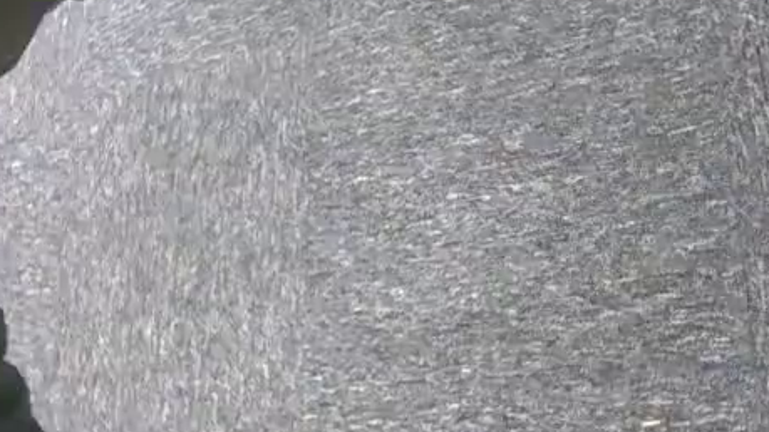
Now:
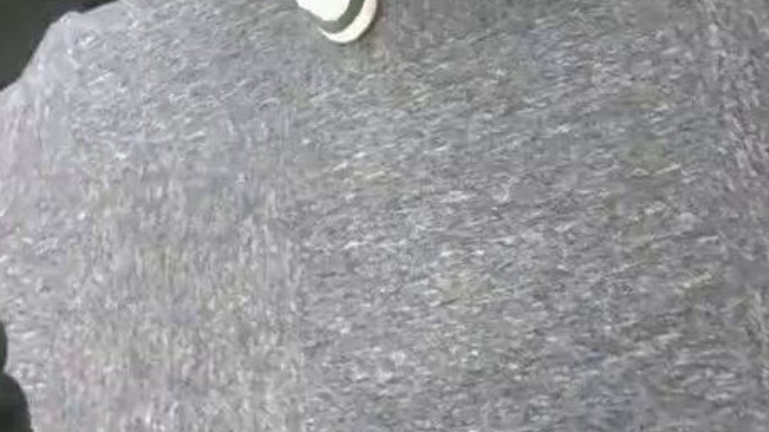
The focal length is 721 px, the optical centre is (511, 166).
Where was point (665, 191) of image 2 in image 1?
[679, 152]
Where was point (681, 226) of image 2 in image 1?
[690, 188]
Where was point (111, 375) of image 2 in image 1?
[115, 287]
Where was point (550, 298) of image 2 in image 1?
[552, 248]
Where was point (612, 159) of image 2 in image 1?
[628, 115]
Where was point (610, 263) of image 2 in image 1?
[616, 219]
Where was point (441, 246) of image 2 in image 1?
[448, 188]
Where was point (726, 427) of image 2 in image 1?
[715, 388]
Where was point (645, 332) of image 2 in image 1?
[645, 289]
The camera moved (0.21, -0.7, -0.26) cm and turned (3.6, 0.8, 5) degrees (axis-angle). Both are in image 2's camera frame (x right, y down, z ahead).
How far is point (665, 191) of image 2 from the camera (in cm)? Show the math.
Same point in image 1: (679, 152)
Lens distortion: small
With the camera's turn undone = (679, 152) rotated by (-3.6, -0.8, -5) degrees = (669, 183)
Shift in y = 183 − 191 = -8 px, too small to triangulate
Depth ≈ 61.1 cm
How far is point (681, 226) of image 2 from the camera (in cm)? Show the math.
Same point in image 1: (690, 188)
Lens distortion: small
With the camera's turn undone = (690, 188) rotated by (-3.6, -0.8, -5) degrees = (683, 218)
Shift in y = 218 − 226 = -8 px, too small to triangulate
Depth ≈ 59.7 cm
